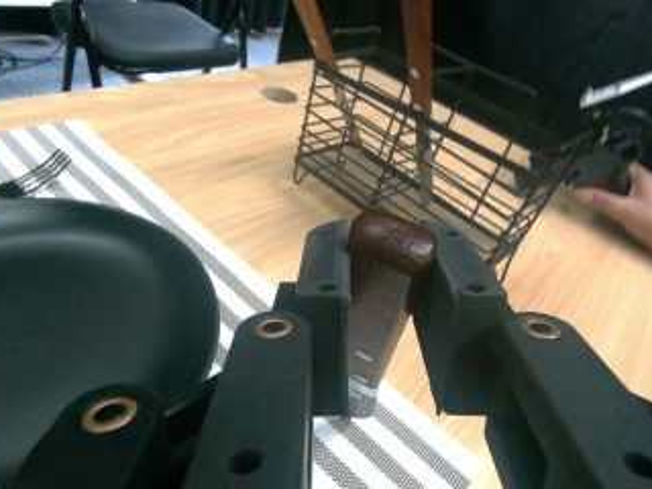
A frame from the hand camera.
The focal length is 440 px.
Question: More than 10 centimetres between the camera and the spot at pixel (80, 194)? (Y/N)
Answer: Y

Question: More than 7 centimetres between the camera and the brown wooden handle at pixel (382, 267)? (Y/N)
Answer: Y

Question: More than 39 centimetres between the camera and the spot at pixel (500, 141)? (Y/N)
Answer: Y

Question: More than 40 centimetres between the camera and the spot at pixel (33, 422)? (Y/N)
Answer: N

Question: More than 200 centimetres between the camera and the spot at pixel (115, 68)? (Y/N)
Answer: N

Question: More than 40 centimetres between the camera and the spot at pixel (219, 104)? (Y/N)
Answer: Y

